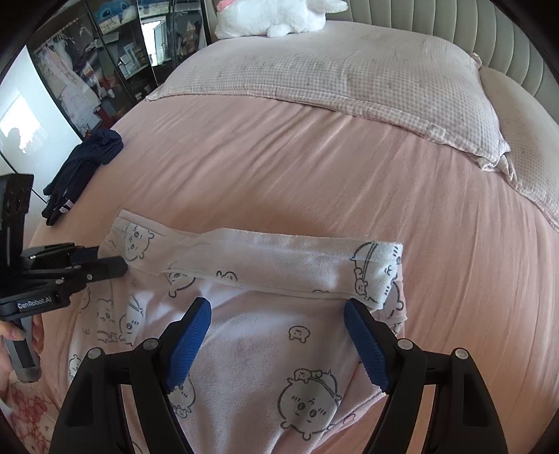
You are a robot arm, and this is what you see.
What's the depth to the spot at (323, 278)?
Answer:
11.8 centimeters
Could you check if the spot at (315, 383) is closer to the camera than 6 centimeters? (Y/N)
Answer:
N
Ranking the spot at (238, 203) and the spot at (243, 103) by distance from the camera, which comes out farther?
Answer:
The spot at (243, 103)
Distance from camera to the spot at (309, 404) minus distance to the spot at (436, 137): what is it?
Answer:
-7.8 centimeters
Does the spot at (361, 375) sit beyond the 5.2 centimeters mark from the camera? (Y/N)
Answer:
Y
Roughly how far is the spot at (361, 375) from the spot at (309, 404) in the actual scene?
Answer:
3.3 centimeters
